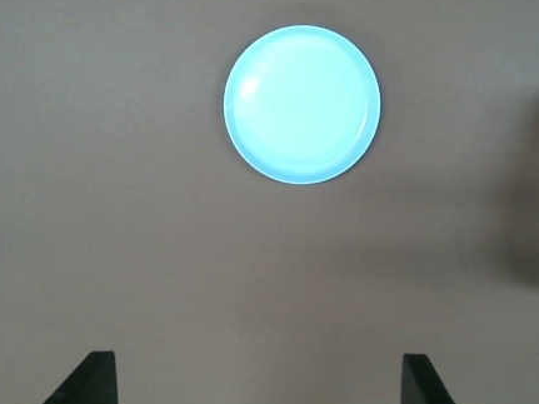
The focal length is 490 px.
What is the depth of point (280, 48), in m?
0.57
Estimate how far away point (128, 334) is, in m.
0.64
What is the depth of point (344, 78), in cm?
57.9
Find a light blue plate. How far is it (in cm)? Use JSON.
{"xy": [303, 89], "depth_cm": 58.3}
